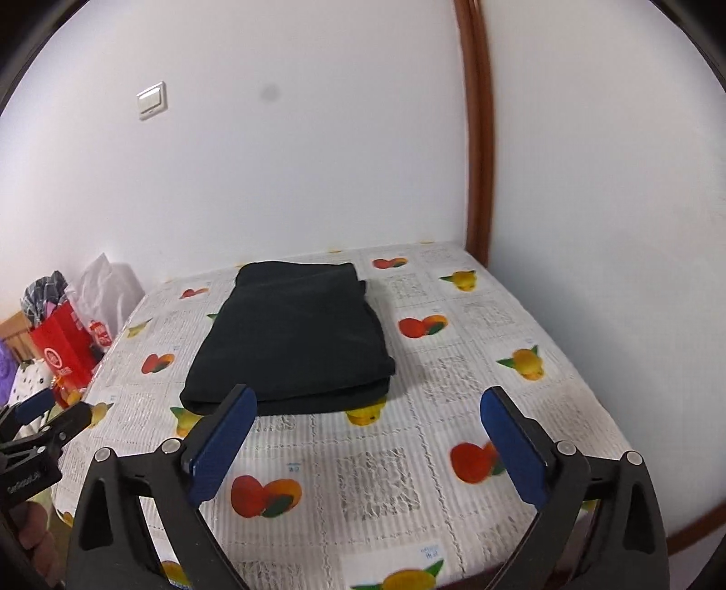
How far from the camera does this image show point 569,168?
1.332 ft

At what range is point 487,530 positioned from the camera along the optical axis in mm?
191

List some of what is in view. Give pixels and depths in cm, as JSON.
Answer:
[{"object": "table", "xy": [454, 454], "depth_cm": 27.2}]

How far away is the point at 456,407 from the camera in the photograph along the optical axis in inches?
12.84

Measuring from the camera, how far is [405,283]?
0.58 meters

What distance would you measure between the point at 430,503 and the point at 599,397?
1.501ft

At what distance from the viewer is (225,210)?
632 mm

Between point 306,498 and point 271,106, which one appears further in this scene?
point 271,106

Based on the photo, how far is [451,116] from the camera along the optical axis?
600mm

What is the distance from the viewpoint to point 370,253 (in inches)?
28.15

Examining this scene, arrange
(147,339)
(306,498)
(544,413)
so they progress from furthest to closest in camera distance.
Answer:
1. (147,339)
2. (544,413)
3. (306,498)

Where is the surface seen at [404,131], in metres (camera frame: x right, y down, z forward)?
(0.097, -0.453, 0.611)

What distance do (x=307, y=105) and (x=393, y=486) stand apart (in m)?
0.75

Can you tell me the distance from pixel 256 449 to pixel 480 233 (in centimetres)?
79.8

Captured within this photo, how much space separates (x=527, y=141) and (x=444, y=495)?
2.346 feet

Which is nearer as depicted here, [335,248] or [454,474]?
[454,474]

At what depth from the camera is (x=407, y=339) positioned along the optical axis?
44.0cm

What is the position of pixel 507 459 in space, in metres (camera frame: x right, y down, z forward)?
(0.051, 0.055, 0.081)
